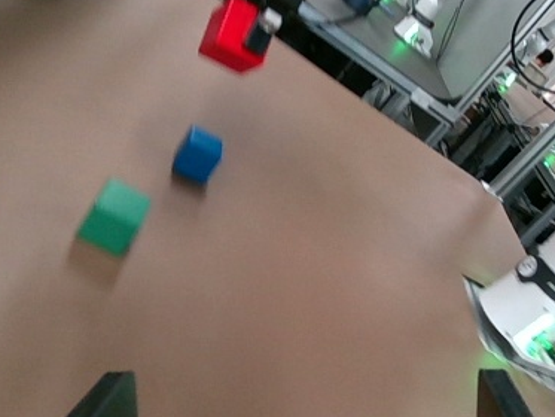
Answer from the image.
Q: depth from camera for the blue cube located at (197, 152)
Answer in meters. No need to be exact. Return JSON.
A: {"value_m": 0.78}
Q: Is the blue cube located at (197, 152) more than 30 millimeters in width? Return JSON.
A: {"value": true}
